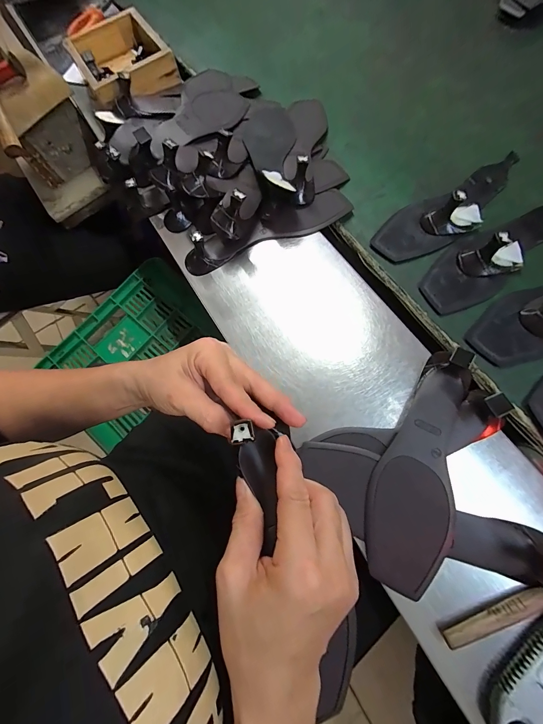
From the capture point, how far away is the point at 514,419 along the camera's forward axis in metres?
0.361

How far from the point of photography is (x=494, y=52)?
21.97 inches

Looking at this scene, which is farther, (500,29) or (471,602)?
(500,29)

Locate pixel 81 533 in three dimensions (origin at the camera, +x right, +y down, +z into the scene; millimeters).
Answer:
(-114, 103, 188)

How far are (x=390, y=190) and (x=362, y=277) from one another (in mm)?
175

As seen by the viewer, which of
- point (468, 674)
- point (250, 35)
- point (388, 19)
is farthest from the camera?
point (250, 35)

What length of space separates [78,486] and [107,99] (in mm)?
658

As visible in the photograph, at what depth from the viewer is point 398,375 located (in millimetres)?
372

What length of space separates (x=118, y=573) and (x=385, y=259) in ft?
1.486

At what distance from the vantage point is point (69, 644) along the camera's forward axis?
0.159m

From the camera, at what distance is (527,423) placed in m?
0.357

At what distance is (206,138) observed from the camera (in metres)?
0.484

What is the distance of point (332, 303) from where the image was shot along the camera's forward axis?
1.358ft

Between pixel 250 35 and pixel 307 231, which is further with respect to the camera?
pixel 250 35

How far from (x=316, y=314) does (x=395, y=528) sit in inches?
10.25

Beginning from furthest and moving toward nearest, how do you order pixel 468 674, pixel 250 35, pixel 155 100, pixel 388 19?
1. pixel 250 35
2. pixel 388 19
3. pixel 155 100
4. pixel 468 674

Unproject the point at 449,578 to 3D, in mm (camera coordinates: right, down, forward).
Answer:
(172, 210, 302)

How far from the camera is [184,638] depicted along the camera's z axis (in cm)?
18.7

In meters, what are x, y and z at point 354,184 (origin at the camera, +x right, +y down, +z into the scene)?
(0.131, -0.281, 0.495)

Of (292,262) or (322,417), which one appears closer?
(322,417)

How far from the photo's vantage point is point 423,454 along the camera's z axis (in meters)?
0.323

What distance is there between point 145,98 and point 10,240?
44.6cm

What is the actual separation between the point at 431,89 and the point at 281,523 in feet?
2.403
